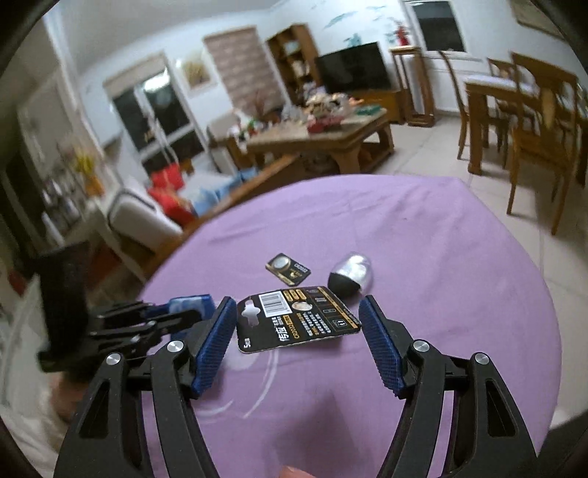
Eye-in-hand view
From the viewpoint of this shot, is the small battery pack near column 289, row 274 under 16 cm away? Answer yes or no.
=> No.
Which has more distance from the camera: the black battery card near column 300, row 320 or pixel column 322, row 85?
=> Pixel column 322, row 85.
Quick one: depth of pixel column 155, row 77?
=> Around 229 cm.
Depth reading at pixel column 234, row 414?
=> Around 15 cm.
